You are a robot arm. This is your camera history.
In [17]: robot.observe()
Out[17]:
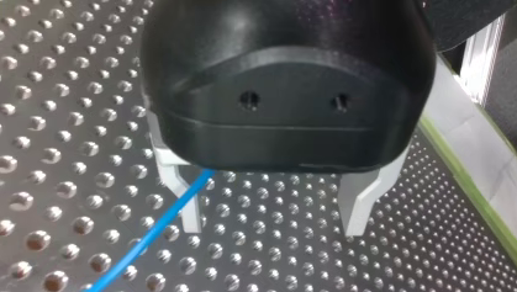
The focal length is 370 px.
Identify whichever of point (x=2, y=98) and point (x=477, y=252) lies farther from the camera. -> point (x=477, y=252)
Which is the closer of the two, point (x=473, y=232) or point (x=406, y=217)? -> point (x=406, y=217)
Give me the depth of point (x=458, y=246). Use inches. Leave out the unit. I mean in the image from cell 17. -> 15.1
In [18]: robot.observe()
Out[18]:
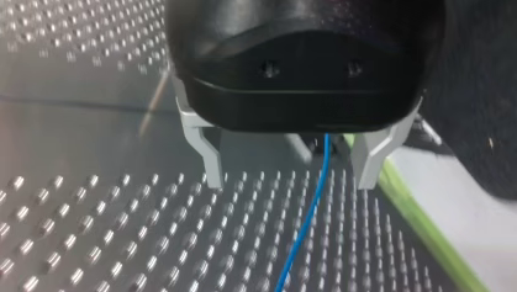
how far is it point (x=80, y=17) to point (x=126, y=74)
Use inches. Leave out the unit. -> 3.1
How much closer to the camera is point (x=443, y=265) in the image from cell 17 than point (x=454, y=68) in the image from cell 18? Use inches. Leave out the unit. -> 13.9
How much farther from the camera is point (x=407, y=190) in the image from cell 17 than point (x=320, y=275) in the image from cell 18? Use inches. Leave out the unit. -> 4.2
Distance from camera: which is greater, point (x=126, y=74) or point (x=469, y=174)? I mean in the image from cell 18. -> point (x=469, y=174)
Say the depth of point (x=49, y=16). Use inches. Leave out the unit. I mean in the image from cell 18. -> 12.9
